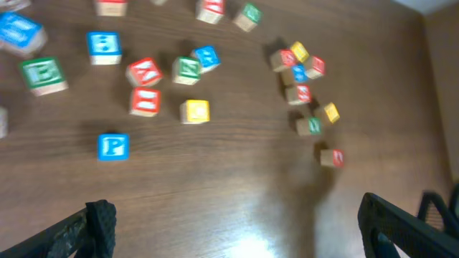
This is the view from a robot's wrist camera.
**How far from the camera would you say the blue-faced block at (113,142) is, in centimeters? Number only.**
27.4

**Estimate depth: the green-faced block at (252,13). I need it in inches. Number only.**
15.8

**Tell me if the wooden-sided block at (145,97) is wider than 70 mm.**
No.

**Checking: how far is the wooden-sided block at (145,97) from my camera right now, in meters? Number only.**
0.297

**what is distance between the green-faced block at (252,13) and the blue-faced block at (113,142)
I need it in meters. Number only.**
0.307

